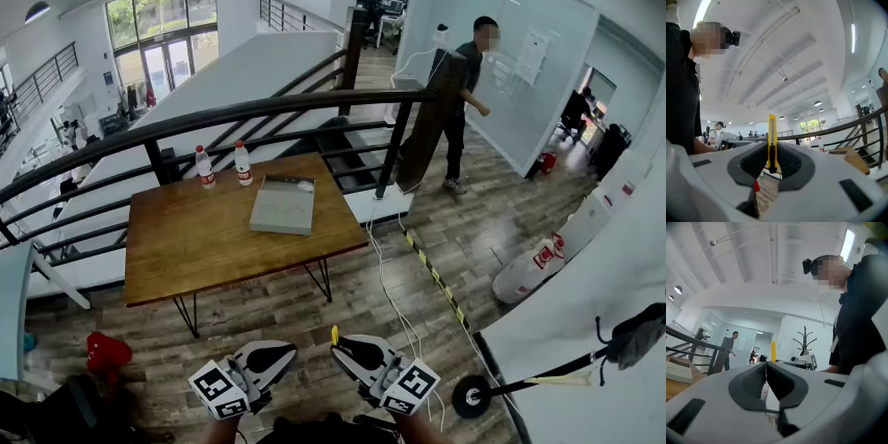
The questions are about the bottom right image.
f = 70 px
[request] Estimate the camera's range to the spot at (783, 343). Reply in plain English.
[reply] Around 1.32 metres.
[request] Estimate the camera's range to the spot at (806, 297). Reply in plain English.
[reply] Around 1.81 metres.
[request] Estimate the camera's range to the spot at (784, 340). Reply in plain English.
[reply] Around 1.34 metres.
